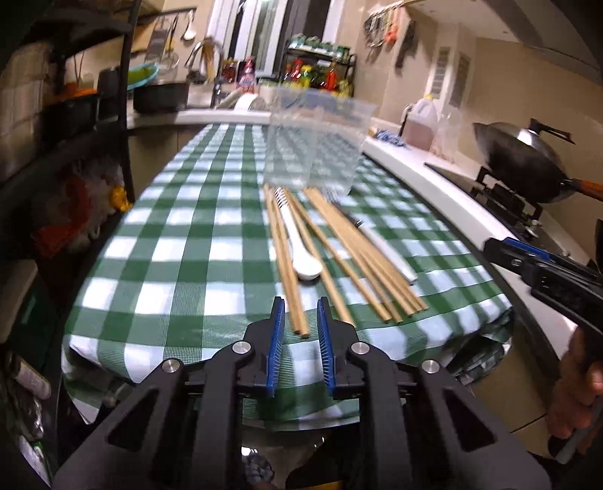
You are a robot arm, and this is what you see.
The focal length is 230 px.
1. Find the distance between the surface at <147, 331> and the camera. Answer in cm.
Close to 12.8 centimeters.
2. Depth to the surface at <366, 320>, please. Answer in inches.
6.8 inches from the camera.
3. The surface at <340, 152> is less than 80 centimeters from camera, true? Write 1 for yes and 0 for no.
1
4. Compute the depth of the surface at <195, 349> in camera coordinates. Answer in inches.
I'd say 5.1 inches.
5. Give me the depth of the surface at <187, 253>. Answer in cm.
19.9 centimeters, roughly.
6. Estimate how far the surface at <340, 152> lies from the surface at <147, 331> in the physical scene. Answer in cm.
~32.9 centimeters
